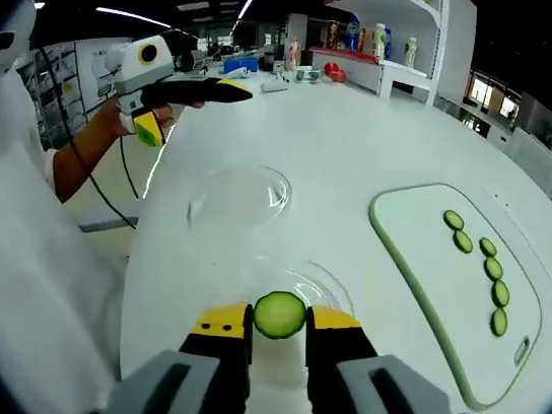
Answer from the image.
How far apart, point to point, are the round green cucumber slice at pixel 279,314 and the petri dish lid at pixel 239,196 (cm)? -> 15.5 cm
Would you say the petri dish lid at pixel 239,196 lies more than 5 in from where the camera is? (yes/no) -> yes
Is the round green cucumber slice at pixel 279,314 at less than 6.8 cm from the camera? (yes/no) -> no
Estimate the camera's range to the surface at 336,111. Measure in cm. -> 49.7 cm
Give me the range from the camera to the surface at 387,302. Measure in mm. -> 145 mm
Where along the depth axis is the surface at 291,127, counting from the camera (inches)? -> 15.5 in
